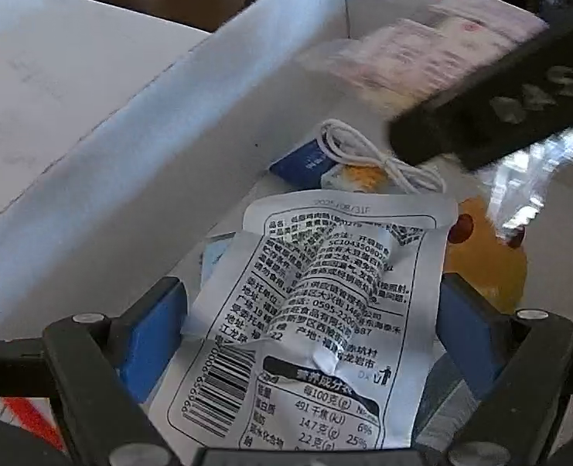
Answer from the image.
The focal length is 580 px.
more distant of the spot at pixel (157, 179) / the spot at pixel (49, 209) = The spot at pixel (157, 179).
Euclidean the spot at pixel (87, 339)–the spot at pixel (157, 179) = 19.0 cm.
sensor-to-spot at pixel (87, 339) distance = 9.4 cm.
more distant: the spot at pixel (22, 292) or the spot at pixel (362, 345) = The spot at pixel (22, 292).
the spot at pixel (202, 203) distance to camera = 31.4 cm.
depth of the spot at pixel (101, 279) = 27.7 cm.
